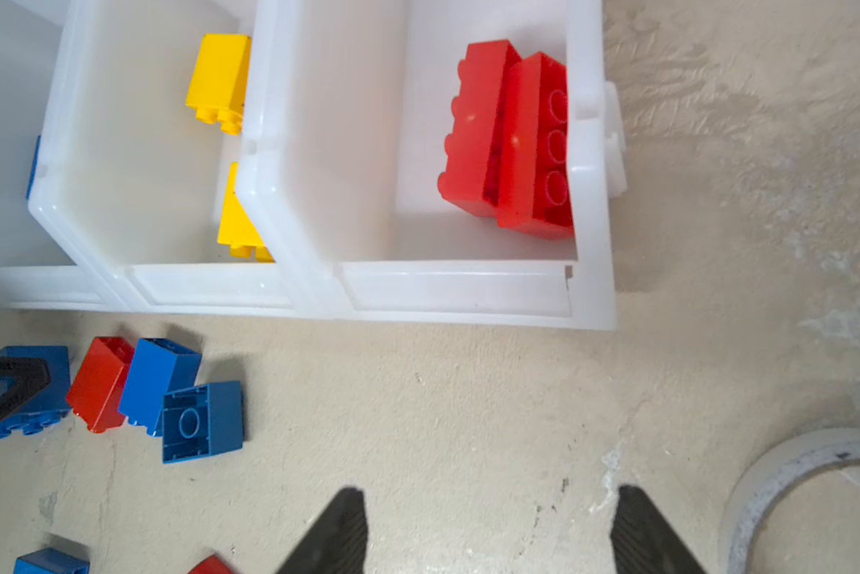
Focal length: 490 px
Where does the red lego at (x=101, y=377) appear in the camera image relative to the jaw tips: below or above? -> above
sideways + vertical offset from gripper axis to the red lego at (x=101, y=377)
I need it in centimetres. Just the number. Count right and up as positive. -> (-21.7, -10.3)
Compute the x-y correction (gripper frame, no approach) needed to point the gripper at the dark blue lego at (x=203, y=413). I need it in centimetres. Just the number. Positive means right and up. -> (-14.0, -9.4)
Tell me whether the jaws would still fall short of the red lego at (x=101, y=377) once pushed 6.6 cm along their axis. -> yes
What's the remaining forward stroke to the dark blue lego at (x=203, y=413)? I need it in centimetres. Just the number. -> 12.2
